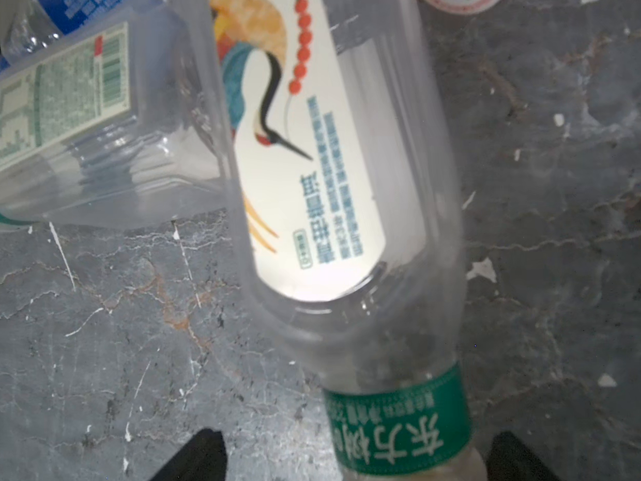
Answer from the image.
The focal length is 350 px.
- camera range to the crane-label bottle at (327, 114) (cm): 7
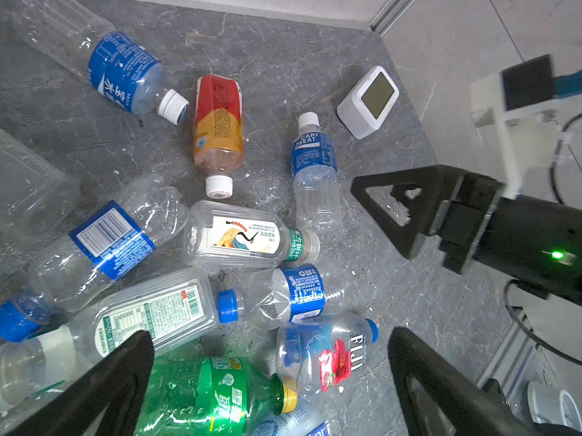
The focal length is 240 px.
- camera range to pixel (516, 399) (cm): 51
